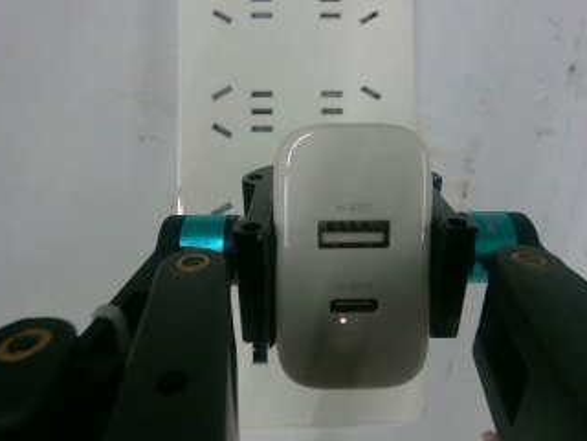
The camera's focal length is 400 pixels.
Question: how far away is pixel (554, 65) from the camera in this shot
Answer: Depth: 17.6 cm.

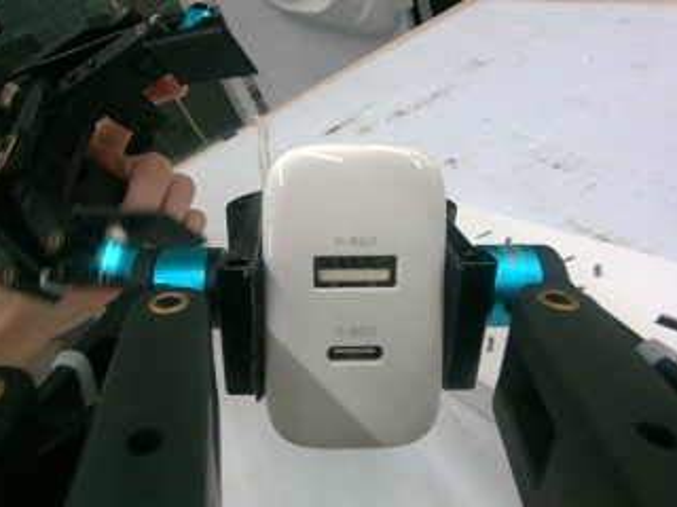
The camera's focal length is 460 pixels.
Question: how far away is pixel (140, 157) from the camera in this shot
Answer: Depth: 21.8 cm.

